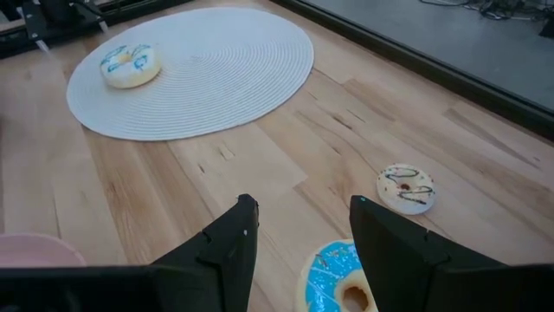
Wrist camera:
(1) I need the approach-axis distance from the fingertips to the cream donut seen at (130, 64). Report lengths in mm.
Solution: 304
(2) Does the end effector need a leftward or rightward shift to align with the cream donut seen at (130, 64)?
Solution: left
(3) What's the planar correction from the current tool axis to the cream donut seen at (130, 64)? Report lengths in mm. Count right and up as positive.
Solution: -215, 41
